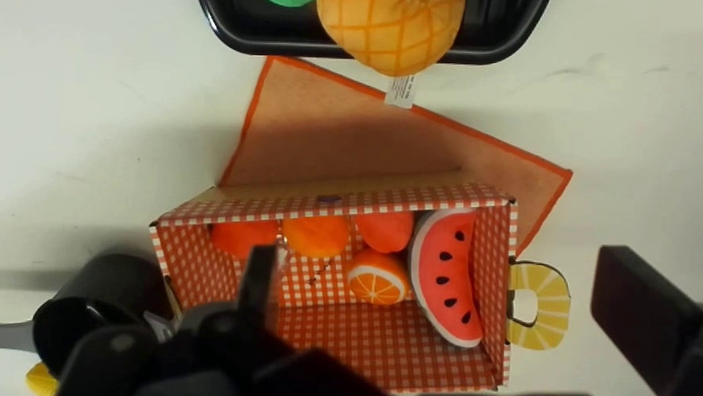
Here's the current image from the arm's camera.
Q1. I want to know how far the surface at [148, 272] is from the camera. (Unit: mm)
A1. 542 millimeters

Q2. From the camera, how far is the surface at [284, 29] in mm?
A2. 445 millimeters

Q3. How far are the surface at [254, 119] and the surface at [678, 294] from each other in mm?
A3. 402 millimeters

